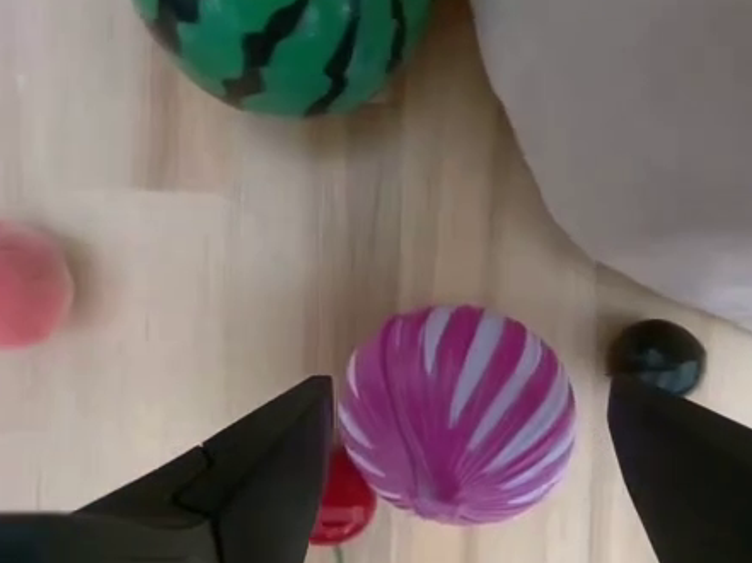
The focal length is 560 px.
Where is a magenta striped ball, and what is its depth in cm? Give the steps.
Location: (459, 401)
Edges: (456, 307), (456, 522)
Span in pixels = 522 - 307 = 215 px
Physical span ~ 4.6 cm
Distance from the camera = focal length * physical span / span in pixels = 560 * 4.6 / 215 = 12.0 cm
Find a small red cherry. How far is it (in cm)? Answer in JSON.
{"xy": [347, 512], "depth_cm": 14.0}
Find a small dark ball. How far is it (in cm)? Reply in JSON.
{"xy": [657, 355], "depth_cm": 14.5}
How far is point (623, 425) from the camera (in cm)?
10.2
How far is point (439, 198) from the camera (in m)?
0.153
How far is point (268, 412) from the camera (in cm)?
8.6
